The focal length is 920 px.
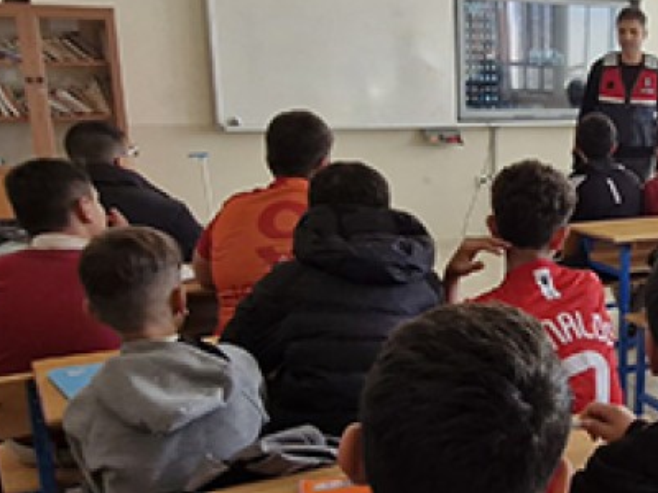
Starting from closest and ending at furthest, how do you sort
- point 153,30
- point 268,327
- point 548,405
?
point 548,405 → point 268,327 → point 153,30

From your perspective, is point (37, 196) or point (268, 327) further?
point (37, 196)

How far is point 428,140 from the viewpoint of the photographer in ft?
22.7

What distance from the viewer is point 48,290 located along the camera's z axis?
2528 mm

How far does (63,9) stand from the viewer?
19.1ft

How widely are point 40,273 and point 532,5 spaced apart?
522 cm

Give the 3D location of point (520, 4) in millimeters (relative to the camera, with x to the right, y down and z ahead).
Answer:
(1447, -1821, 6878)

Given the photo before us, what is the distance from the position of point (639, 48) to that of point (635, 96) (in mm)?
258

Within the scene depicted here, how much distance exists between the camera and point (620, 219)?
3.81 meters

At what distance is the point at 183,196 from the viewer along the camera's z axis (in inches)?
258

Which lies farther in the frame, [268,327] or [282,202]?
[282,202]

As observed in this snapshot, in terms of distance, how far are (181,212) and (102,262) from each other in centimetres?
181

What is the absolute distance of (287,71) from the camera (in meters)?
6.52

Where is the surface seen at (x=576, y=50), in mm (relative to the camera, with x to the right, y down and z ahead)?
(1932, -1550, 7055)

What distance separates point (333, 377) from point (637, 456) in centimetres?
104

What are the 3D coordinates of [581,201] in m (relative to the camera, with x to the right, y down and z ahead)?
(1.05, -0.19, 3.73)

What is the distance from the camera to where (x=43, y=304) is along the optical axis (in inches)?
99.2

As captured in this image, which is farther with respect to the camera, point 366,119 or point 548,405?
point 366,119

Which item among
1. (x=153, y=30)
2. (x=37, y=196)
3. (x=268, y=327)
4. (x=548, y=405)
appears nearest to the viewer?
(x=548, y=405)

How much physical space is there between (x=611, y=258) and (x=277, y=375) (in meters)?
1.91

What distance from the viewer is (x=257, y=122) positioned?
21.5 ft

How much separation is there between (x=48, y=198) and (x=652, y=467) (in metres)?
1.90

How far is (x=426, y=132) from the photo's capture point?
6902 mm
